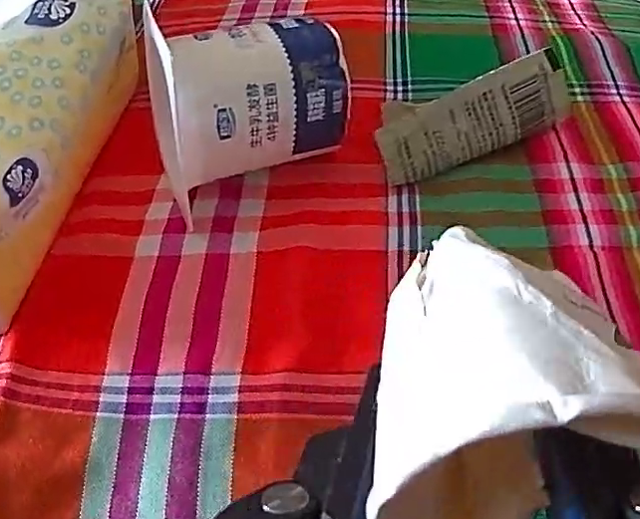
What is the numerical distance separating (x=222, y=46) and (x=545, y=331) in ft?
0.45

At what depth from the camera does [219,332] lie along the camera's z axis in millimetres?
175

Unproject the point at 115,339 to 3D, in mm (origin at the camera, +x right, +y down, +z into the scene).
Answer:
(-62, 24, 176)

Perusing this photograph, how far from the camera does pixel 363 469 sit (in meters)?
0.09

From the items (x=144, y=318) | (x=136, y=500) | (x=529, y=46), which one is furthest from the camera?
(x=529, y=46)

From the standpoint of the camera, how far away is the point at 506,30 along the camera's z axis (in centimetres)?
27.4

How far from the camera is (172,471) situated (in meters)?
0.15

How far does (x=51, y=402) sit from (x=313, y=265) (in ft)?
0.29

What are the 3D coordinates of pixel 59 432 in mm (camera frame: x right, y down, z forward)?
(-75, 48, 156)

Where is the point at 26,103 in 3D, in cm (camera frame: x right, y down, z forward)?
(-9.8, -4.8, 17.9)

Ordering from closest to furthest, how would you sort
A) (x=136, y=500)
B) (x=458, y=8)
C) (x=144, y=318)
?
(x=136, y=500) → (x=144, y=318) → (x=458, y=8)

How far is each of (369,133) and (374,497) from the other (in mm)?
168

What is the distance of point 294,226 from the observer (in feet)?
0.65

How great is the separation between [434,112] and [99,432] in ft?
0.47

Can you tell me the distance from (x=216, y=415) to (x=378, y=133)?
10.3 cm

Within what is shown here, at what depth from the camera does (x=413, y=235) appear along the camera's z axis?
7.55 inches

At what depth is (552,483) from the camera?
8.0cm

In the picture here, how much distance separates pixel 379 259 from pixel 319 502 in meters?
0.11

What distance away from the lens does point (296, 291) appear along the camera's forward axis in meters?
0.18

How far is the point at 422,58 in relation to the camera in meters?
0.26

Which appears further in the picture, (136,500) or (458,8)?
(458,8)

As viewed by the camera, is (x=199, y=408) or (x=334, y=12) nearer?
(x=199, y=408)
